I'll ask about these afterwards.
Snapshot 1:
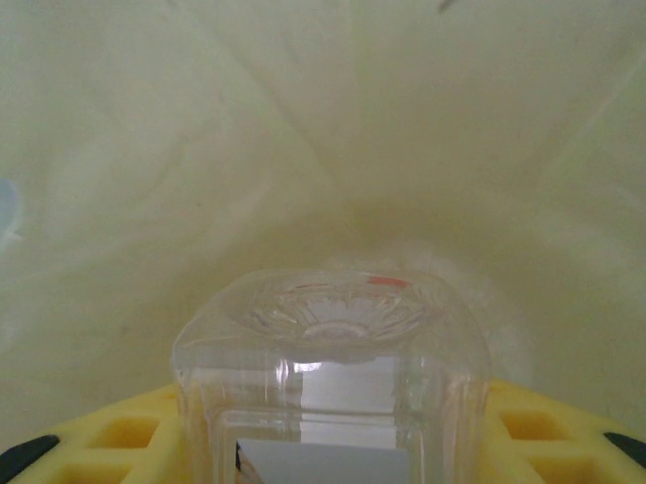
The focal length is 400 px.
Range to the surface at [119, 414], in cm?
7.1 centimetres from the camera.
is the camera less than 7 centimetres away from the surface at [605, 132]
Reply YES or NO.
NO.
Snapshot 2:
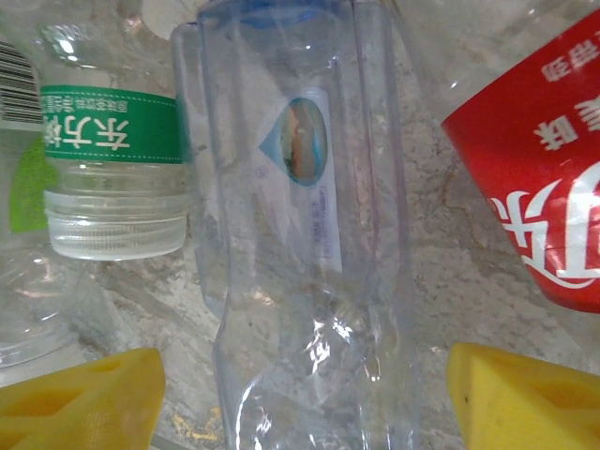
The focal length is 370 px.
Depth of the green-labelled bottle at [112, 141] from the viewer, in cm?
It's about 9.6 centimetres away.
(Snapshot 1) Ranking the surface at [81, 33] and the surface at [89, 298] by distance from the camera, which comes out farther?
The surface at [89, 298] is the more distant one.
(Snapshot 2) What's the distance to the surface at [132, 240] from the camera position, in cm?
10.7 centimetres, roughly.
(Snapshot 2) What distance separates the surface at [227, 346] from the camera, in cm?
Maybe 14.7 centimetres.
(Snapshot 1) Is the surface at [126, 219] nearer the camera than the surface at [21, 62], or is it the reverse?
The surface at [21, 62], I think.
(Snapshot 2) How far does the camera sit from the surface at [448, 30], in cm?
It's roughly 10.7 centimetres from the lens.
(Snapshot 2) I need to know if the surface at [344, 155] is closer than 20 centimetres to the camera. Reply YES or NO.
YES.
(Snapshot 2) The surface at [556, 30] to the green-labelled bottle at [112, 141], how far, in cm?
My estimate is 12.3 centimetres.
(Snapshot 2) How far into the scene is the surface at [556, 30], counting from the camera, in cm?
Maybe 9.9 centimetres.
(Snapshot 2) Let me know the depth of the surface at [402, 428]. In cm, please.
Maybe 12.9 centimetres.
